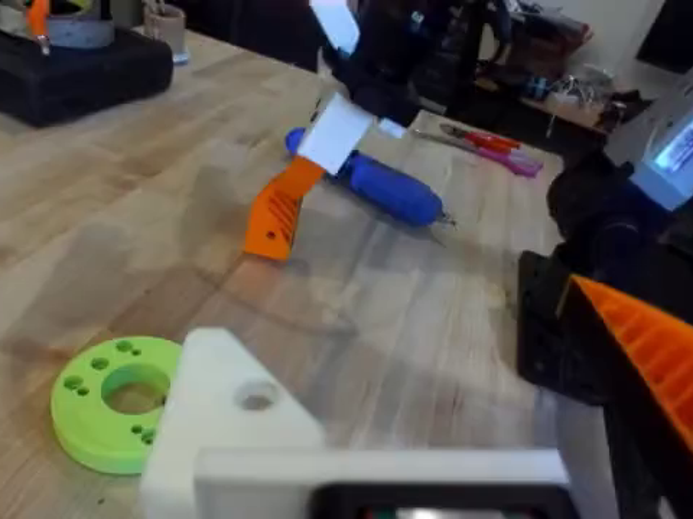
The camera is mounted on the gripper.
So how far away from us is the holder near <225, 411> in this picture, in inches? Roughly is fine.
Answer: Roughly 4 in from the viewpoint.
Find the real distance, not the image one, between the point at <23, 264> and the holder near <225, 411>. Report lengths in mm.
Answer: Estimated: 351 mm.
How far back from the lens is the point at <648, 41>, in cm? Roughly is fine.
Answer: It's 174 cm away.
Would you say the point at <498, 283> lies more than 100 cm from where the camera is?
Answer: No.
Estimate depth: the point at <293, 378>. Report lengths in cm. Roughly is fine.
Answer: Roughly 36 cm.
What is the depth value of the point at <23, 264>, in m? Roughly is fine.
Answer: Looks like 0.38 m.
